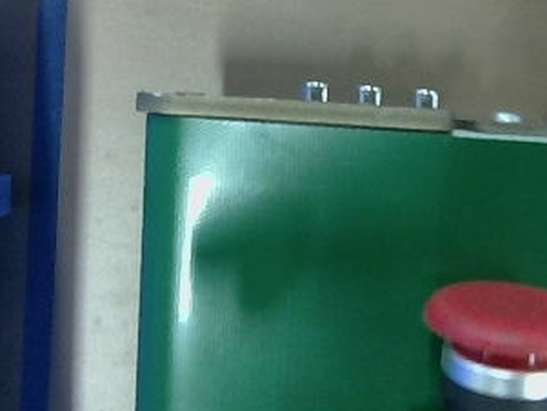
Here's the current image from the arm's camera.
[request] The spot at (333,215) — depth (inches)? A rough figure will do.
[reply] 9 in
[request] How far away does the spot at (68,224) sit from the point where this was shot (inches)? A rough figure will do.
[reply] 12 in
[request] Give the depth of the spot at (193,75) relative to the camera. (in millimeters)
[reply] 282 mm
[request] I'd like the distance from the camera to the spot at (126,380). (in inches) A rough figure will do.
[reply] 12 in
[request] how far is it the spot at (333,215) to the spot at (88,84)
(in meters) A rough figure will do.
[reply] 0.11 m
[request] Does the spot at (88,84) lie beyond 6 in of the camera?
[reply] yes
